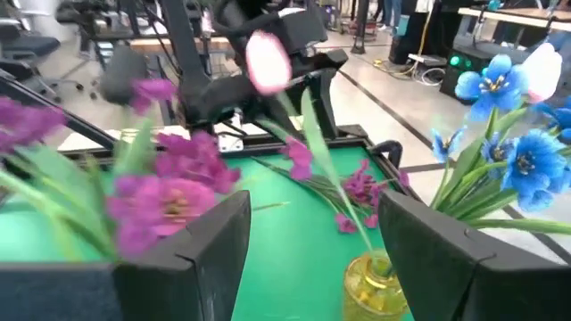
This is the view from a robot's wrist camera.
Q: After flipping this image so top swaps with bottom, is the yellow vase on the right or left?
A: right
Q: Cropping away the half of the image without the yellow vase, which half would be kept, left or right?
A: right
